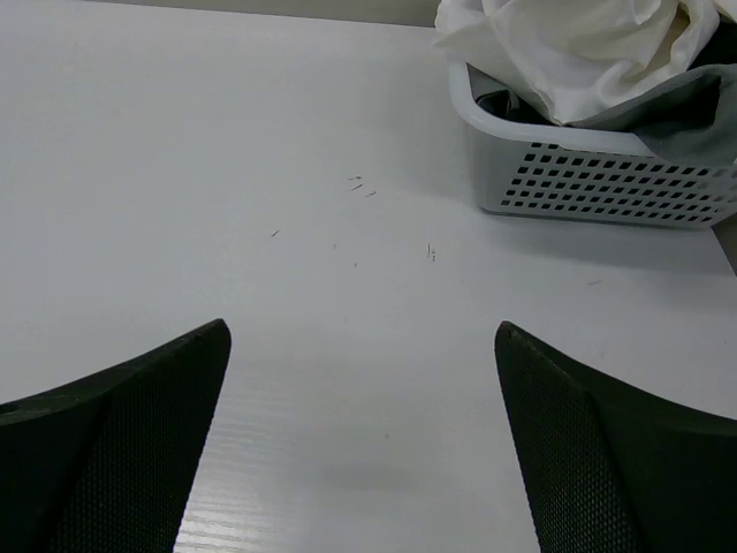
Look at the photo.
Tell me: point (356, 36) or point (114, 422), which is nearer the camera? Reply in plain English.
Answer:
Point (114, 422) is closer to the camera.
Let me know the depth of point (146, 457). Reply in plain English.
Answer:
0.097 m, roughly.
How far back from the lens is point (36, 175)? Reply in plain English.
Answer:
Roughly 0.360 m.
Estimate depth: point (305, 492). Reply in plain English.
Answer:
It's 0.231 m away.
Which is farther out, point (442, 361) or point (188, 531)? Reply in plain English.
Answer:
Point (442, 361), it's more distant.
